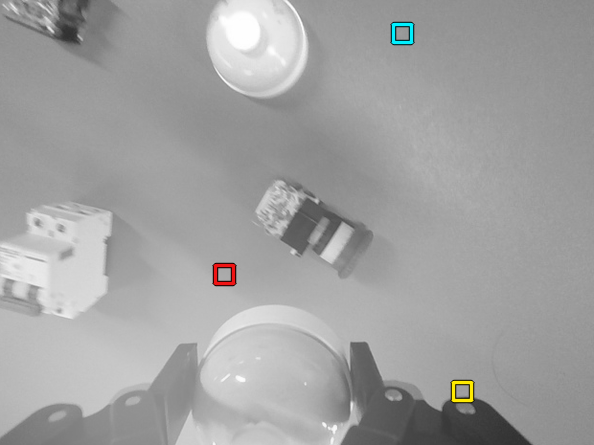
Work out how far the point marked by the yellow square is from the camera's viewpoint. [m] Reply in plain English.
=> The camera's distance to the point marked by the yellow square comes out to 0.284 meters.
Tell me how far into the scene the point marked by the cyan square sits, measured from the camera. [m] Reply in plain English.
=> From where the picture was taken, the point marked by the cyan square is about 0.233 meters away.
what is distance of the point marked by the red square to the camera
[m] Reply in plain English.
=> The distance from the camera to the point marked by the red square is 0.289 meters.
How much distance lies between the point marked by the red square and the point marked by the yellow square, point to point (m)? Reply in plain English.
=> The estimated distance from the point marked by the yellow square to the point marked by the red square is 0.205 meters.
